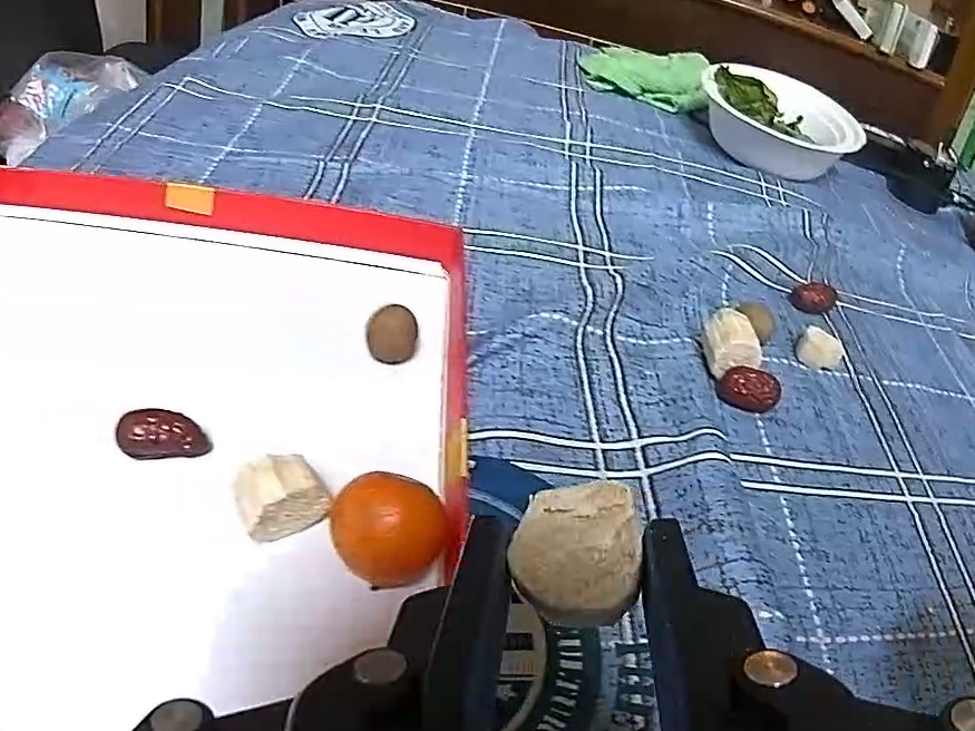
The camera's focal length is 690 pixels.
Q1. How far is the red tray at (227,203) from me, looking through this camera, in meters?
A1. 0.268 meters

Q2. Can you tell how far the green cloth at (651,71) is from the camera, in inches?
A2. 23.2 inches

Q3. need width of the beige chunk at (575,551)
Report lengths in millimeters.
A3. 22 millimeters

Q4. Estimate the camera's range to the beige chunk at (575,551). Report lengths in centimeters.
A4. 10.9 centimeters

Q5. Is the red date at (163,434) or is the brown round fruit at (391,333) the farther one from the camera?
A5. the brown round fruit

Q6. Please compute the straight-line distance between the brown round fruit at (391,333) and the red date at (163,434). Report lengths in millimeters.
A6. 92 millimeters

